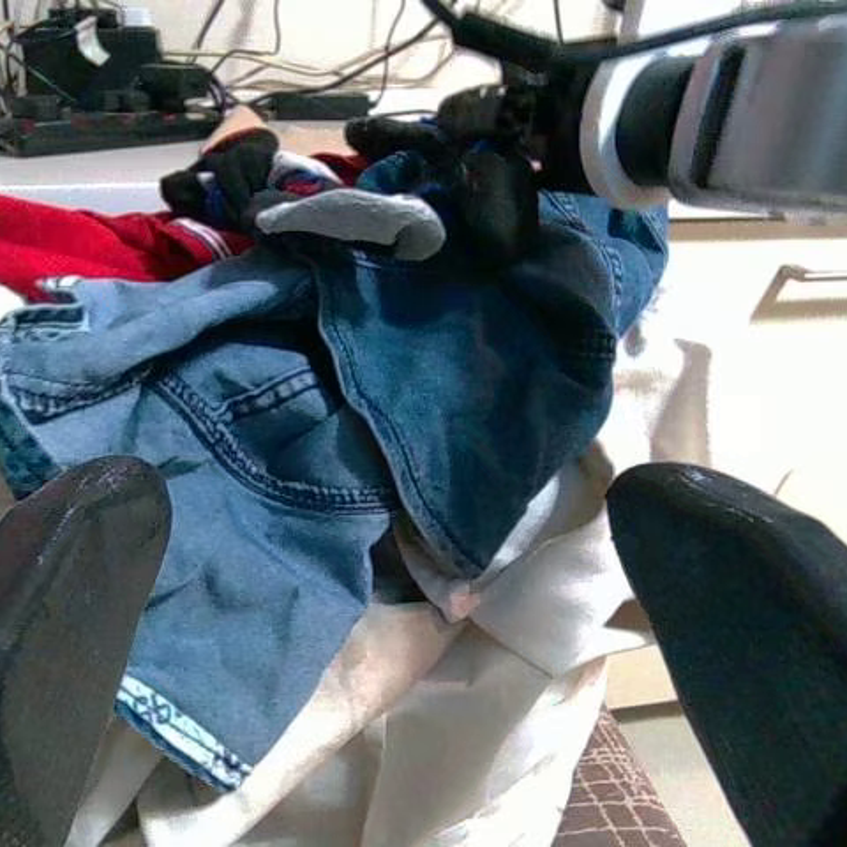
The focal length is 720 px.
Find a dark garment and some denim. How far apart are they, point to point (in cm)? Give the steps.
Dark garment: at (770, 616), depth ≈ 7.0 cm
Denim: at (314, 387), depth ≈ 27.9 cm
Offset in the image plane ≈ 6.0 cm
Depth offset = 27.9 - 7.0 = 20.9 cm
Total distance = √(offset in the image plane² + depth offset²) = √(6.0² + 20.9²) = 21.7 cm
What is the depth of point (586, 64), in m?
0.251
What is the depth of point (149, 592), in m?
0.097
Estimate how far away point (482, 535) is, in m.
0.269
